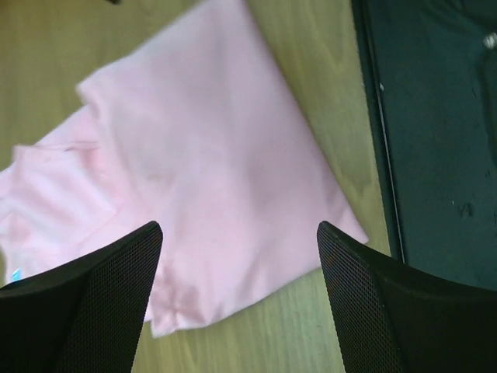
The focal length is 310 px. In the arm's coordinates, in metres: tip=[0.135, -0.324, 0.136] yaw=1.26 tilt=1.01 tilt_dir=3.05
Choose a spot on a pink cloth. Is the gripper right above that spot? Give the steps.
Pink cloth: pixel (189, 137)
Going straight down, the gripper lands at: (288, 224)
Gap right in the picture ≈ -0.094 m
Gap up in the picture ≈ 0.083 m
Picture right, in the arm's axes = (cos(yaw), sin(yaw)) = (cos(1.26), sin(1.26)) = (0.306, 0.952)
Picture up, in the arm's axes = (-sin(yaw), cos(yaw)) = (-0.952, 0.306)
Move = gap right * picture right + gap up * picture up = -0.094 * (0.306, 0.952) + 0.083 * (-0.952, 0.306) = (-0.108, -0.064) m
Goal = tip + move = (0.135, -0.324) + (-0.108, -0.064) = (0.027, -0.388) m
Distance to move = sqrt((-0.108)^2 + (-0.064)^2) = 0.126 m
Lined up (within 0.02 m)? 0.126 >= 0.02, so no
